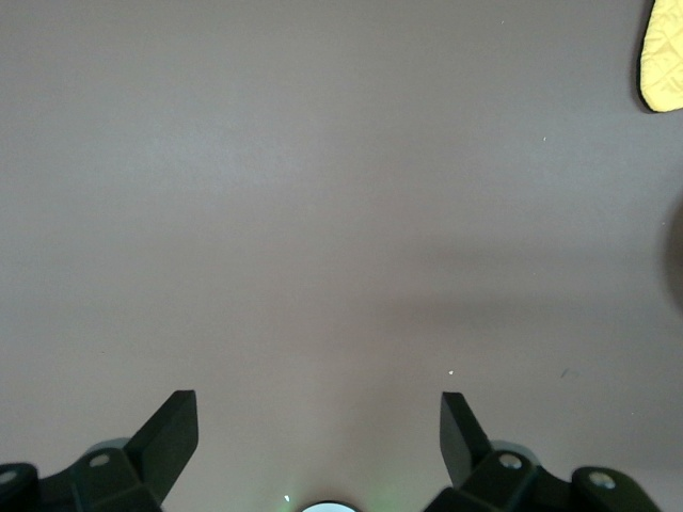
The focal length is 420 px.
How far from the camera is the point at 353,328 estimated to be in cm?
67.3

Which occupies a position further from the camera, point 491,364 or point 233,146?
point 491,364

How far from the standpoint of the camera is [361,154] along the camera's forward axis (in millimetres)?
628

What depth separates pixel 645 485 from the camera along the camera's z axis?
0.710 metres

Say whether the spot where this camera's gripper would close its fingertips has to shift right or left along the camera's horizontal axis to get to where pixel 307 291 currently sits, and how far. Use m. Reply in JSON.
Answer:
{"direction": "left", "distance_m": 0.049}

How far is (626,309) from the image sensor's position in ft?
2.172

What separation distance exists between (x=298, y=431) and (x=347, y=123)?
1.680 feet

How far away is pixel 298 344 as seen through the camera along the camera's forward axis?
0.678 meters

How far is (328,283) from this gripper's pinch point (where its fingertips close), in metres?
0.498

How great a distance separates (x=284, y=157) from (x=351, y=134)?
0.107 m

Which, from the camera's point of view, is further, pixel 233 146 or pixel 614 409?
pixel 614 409

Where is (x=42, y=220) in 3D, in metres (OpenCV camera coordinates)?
(-0.482, -0.064, 0.652)

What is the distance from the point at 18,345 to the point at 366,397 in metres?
0.588

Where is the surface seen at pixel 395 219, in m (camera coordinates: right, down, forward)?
(0.078, -0.064, 0.643)

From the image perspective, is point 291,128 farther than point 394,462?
No

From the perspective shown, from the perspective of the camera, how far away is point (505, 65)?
605 millimetres

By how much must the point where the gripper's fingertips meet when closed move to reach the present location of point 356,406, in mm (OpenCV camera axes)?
(31, 184, 531)

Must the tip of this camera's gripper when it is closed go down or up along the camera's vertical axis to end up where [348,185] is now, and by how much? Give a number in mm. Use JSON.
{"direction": "up", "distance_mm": 178}

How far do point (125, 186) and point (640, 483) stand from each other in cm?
99.3

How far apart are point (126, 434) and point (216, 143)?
20.46 inches

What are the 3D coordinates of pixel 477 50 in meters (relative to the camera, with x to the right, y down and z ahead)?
(0.195, -0.308, 0.602)

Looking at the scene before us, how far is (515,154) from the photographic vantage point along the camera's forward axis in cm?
62.5

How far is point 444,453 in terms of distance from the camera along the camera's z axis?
14.4 centimetres

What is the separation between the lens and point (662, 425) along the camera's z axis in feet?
2.272

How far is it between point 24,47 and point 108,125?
0.160 m
